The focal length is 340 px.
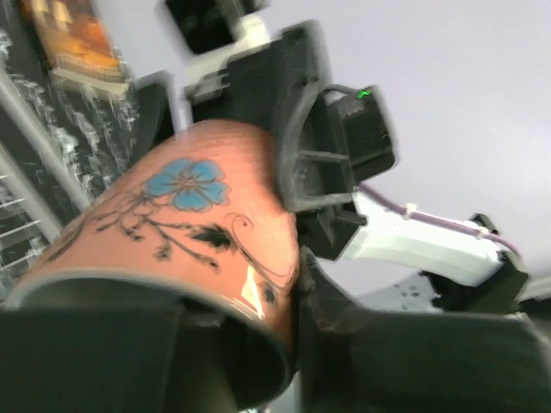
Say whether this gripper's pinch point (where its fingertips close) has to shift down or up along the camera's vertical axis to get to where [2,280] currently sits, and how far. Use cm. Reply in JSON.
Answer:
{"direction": "down", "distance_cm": 4.9}

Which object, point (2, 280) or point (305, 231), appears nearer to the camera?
point (305, 231)

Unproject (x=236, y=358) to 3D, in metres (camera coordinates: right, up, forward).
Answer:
(-0.010, -0.036, 0.082)

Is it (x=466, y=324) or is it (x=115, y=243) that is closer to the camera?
(x=466, y=324)

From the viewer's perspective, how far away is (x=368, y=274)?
32.26 inches

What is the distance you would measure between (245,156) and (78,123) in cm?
47.7

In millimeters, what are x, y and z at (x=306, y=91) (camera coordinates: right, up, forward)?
(14, 56, 158)

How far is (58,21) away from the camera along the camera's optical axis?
523 mm

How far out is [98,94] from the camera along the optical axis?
1.821ft

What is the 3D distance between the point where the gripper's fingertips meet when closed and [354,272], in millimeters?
714

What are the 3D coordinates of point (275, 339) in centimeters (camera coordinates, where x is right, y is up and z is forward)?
(0.0, -3.4, 8.8)

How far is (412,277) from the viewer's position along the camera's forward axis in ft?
1.496

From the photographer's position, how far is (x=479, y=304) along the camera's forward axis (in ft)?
1.242

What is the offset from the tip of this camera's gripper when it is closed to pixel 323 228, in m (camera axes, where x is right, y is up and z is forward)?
(0.041, 0.003, 0.135)

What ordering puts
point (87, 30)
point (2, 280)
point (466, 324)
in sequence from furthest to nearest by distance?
point (87, 30) → point (2, 280) → point (466, 324)

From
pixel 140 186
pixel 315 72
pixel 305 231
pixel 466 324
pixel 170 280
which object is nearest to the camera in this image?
pixel 466 324

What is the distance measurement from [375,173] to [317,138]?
0.121m

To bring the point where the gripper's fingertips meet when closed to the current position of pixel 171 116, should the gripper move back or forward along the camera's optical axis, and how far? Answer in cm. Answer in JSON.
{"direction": "forward", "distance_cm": 4.6}

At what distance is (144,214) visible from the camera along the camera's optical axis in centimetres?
9.0

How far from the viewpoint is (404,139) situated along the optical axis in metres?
0.703

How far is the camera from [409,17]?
2.050ft

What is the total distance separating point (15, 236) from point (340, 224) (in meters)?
0.335

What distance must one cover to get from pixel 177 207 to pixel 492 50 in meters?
0.744

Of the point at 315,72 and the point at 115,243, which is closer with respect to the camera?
the point at 115,243

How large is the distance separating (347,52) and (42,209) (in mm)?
590

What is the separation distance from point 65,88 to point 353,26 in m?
0.519

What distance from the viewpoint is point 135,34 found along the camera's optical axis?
2.377 ft
